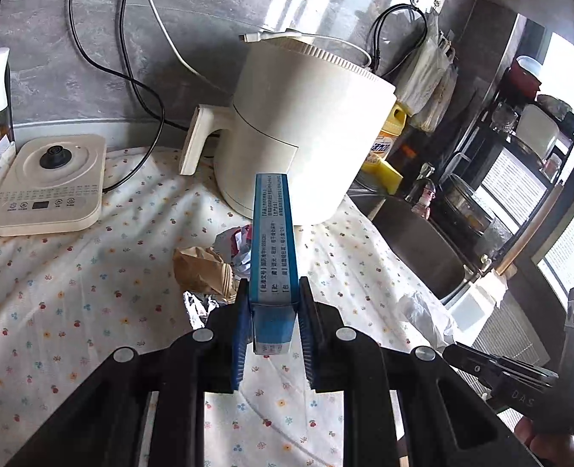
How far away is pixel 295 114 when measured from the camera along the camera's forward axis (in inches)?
10.90

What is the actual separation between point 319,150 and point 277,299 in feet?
0.80

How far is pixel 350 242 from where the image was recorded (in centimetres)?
42.8

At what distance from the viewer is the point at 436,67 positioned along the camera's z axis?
20.31 inches

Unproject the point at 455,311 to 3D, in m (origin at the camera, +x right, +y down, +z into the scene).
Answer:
(0.328, 0.154, 0.418)

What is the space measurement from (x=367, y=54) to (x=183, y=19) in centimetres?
41.1

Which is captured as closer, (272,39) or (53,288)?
(53,288)

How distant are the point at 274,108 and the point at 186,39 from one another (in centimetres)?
23.9

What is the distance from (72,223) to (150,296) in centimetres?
12.8

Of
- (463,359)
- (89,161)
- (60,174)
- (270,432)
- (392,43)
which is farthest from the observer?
(392,43)

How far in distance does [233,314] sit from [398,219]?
2.296ft

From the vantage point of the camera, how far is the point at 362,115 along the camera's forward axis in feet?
0.96

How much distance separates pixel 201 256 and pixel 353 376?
0.629 ft

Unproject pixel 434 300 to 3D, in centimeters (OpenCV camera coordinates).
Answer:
(25.7, 11.8, 39.7)

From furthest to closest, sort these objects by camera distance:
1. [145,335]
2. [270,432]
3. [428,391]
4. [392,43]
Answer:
[392,43]
[145,335]
[270,432]
[428,391]

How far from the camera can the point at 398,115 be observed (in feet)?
2.03

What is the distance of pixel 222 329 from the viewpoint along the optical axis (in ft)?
0.28

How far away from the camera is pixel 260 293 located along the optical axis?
11.2 cm

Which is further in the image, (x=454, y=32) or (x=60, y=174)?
(x=454, y=32)

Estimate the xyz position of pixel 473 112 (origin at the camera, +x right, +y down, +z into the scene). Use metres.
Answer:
(0.580, -0.356, 0.590)

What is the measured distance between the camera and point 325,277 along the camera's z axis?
359 mm

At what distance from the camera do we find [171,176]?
379 millimetres

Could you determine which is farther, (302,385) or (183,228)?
(183,228)
